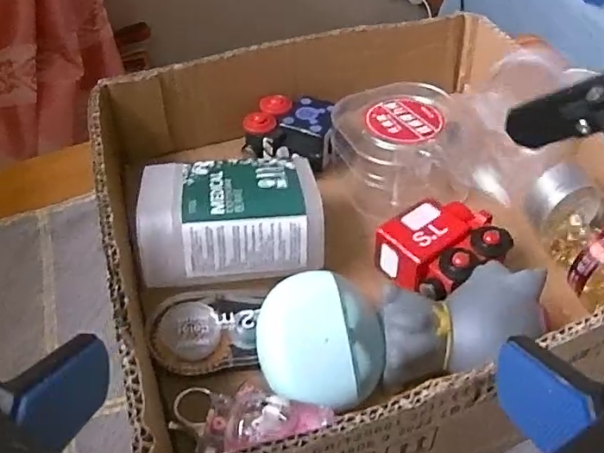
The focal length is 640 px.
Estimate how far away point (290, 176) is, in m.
0.30
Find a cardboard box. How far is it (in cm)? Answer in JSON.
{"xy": [183, 111], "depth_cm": 38.2}
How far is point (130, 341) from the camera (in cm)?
21.4
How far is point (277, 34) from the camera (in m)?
1.32
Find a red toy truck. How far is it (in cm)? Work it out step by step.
Location: (432, 243)
Opposite edges: (389, 276), (486, 212)
Apparent size = sqrt((486 - 389)^2 + (276 - 212)^2) = 116 px
Physical size: about 5.6 cm
Distance = focal length * physical size / apparent size = 640 * 5.6 / 116 = 30.9 cm
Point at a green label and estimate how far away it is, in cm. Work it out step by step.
Location: (217, 189)
Opposite edges: (181, 193), (300, 185)
Apparent size = sqrt((300 - 181)^2 + (193 - 185)^2) = 119 px
Physical size: about 5.4 cm
Distance = focal length * physical size / apparent size = 640 * 5.4 / 119 = 29.0 cm
